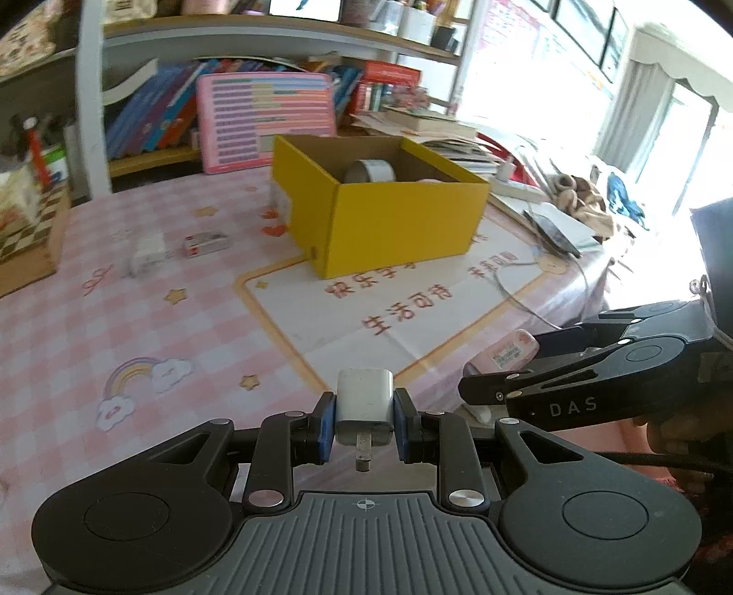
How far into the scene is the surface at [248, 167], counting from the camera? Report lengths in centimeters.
62.5 cm.
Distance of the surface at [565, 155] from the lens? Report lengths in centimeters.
186.4 cm.
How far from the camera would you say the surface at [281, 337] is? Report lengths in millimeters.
319 mm.
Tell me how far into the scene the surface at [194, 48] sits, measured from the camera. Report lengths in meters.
0.557 m.
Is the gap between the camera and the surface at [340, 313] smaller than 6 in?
Nope.
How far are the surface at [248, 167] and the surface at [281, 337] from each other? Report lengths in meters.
0.476 m.
